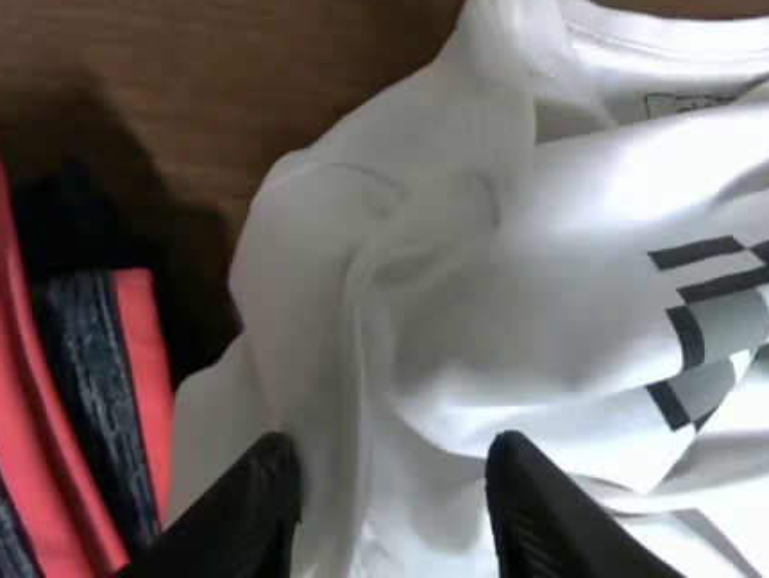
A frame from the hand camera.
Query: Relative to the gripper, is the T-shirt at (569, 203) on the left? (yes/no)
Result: No.
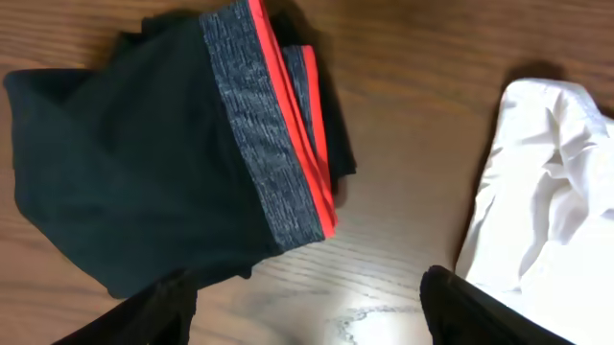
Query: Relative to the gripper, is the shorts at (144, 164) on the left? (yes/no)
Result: Yes.
